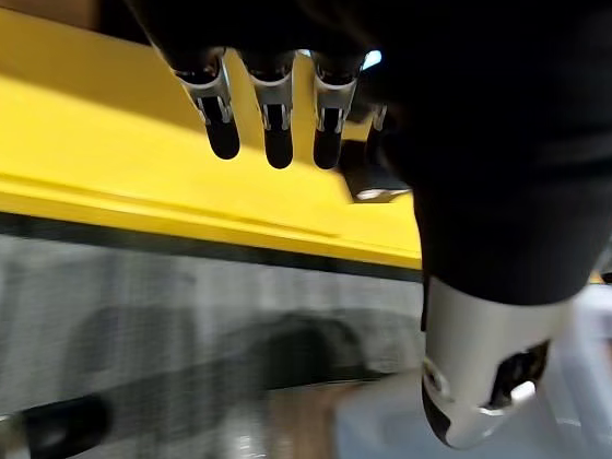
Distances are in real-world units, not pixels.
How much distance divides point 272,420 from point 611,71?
54.3 cm

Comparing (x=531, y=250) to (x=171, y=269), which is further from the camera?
(x=171, y=269)

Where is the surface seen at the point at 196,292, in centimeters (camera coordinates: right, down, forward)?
(-17.3, 10.0, 52.7)

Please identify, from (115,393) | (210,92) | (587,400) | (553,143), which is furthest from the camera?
(115,393)

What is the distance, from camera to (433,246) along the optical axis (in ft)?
0.258

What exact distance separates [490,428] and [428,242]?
0.070 meters

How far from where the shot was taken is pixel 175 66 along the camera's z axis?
0.107m

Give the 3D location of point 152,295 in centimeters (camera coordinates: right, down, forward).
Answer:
(-22.8, 9.9, 49.9)

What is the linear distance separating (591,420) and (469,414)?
0.163m

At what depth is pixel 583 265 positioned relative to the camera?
65 millimetres

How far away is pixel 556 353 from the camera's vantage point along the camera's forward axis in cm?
21.6

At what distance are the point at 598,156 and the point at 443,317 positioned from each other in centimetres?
5.0

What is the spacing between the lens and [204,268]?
0.550 meters

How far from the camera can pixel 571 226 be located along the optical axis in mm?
60

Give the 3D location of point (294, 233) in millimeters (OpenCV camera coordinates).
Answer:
(-14, 5, 421)

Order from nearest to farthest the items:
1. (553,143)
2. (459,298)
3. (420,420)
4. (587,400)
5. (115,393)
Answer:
(553,143)
(459,298)
(587,400)
(420,420)
(115,393)

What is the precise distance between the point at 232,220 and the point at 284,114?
25.1 centimetres

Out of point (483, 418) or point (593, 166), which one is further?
point (483, 418)

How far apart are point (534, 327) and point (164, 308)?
508 mm

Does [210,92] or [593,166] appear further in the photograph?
[210,92]

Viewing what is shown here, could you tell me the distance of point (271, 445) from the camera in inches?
18.38

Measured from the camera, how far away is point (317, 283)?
0.632 m

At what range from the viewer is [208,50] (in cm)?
9.7
